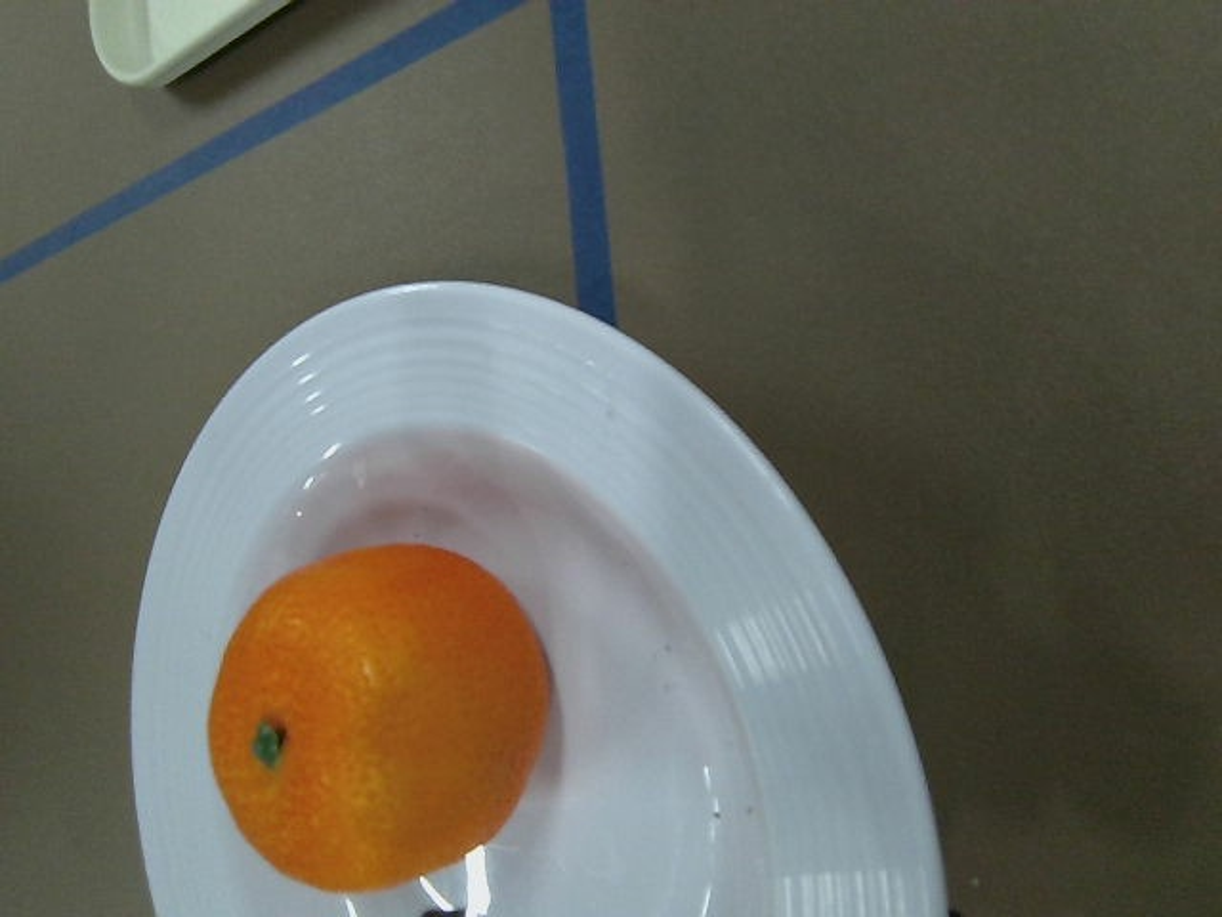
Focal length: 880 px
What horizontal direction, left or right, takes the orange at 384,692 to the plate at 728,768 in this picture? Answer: right
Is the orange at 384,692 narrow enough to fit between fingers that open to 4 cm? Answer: no
